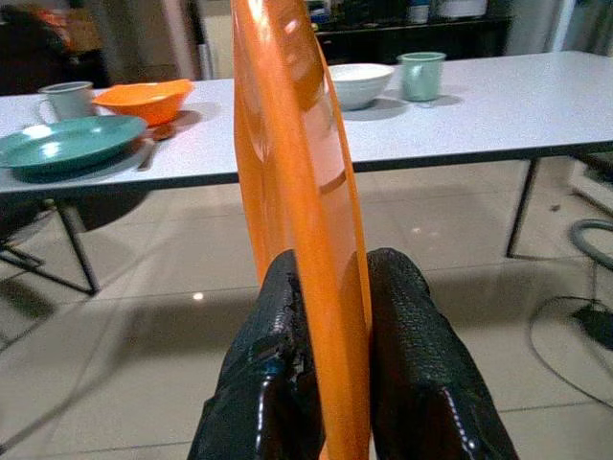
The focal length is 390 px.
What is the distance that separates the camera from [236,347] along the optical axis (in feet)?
0.216

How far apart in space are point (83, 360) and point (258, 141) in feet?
3.864

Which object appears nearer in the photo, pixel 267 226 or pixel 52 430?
pixel 267 226

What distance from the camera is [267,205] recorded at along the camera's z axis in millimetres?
157

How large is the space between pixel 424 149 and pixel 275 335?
51.1cm

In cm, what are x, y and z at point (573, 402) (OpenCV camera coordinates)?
(60.9, 40.2, 87.6)

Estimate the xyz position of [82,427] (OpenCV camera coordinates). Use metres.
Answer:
(-0.522, 0.473, 0.900)

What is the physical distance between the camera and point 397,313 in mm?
69

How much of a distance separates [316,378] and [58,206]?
137.2cm

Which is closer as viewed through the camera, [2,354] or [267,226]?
[267,226]

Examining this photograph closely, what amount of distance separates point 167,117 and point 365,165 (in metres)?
0.408

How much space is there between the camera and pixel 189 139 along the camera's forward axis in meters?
0.619

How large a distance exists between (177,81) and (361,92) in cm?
37.3

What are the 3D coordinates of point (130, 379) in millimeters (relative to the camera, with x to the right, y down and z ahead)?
(-456, 399, 1000)

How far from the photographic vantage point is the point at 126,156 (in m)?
0.572

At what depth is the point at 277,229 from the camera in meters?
0.155

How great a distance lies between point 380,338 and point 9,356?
140.8 cm

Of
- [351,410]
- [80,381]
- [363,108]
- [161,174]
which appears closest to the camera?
[351,410]

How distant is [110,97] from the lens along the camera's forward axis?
746 mm

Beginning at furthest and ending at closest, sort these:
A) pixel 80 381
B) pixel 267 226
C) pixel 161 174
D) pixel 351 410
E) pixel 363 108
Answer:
pixel 80 381
pixel 363 108
pixel 161 174
pixel 267 226
pixel 351 410

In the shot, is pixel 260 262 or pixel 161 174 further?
pixel 161 174

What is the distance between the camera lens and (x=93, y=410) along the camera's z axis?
93.2 cm

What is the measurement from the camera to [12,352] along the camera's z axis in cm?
112.4
